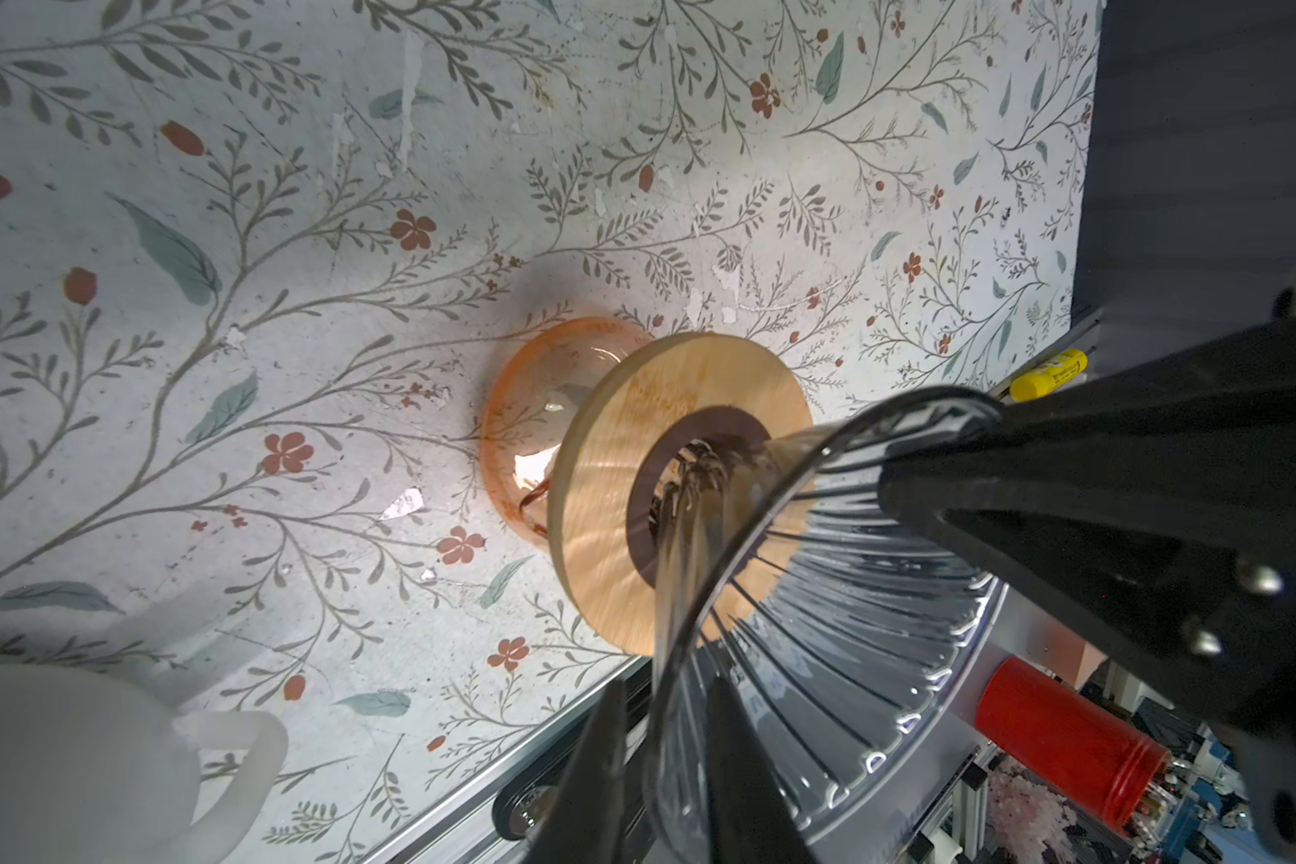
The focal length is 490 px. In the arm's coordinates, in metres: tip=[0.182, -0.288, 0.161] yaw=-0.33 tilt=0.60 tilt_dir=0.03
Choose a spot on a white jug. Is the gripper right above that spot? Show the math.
White jug: pixel (84, 814)
Spot straight below the gripper: (562, 583)
Offset right in the picture: about -0.117 m
Offset up in the picture: about -0.053 m
Picture right, in the arm's axes = (cos(yaw), sin(yaw)) = (cos(-0.33), sin(-0.33)) = (0.946, -0.324)
Picture up, in the arm's axes = (-sin(yaw), cos(yaw)) = (0.324, 0.946)
Move = offset right * picture right + offset up * picture up = -0.117 * (0.946, -0.324) + (-0.053) * (0.324, 0.946) = (-0.128, -0.012) m
Goal = tip + move = (0.182, -0.288) + (-0.128, -0.012) = (0.054, -0.300) m
Distance to move = sqrt((-0.128)^2 + (-0.012)^2) = 0.129 m
Lined up (within 0.02 m)? 0.129 >= 0.02, so no
